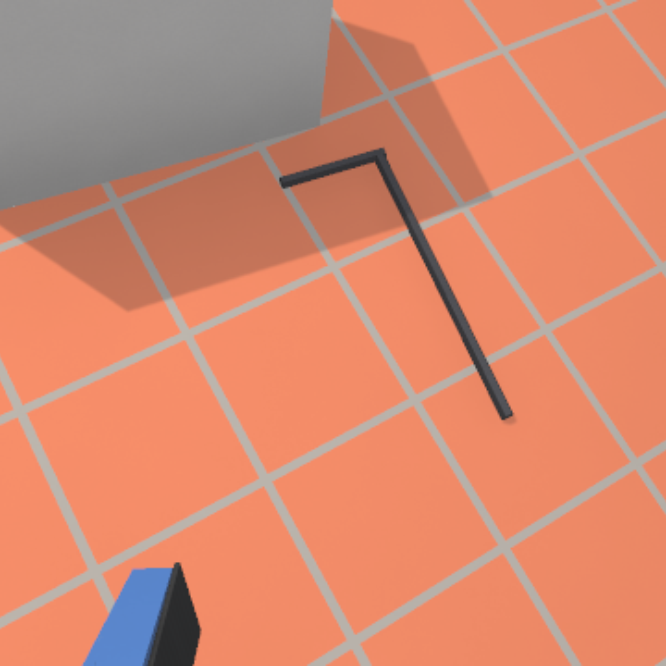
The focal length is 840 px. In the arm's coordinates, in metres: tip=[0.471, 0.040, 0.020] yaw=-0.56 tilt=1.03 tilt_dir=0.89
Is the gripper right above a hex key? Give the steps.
Hex key: at (426, 258)
Where the gripper would land if lowered straight down: (395, 608)
Error right in the image ≈ 0.009 m
Error up in the image ≈ 0.078 m
Image right, in the arm's axes = (cos(yaw), sin(yaw)) = (cos(-0.56), sin(-0.56)) = (0.847, -0.531)
Image up, in the arm's axes = (-sin(yaw), cos(yaw)) = (0.531, 0.847)
Move = error right × image right + error up × image up = 0.009 × (0.847, -0.531) + 0.078 × (0.531, 0.847) = (0.049, 0.061) m
Goal = tip + move = (0.471, 0.040) + (0.049, 0.061) = (0.520, 0.101) m
Length of the move = √(0.049² + 0.061²) = 0.078 m
Lined up (within 0.02 m)? 0.078 ≥ 0.02, so no
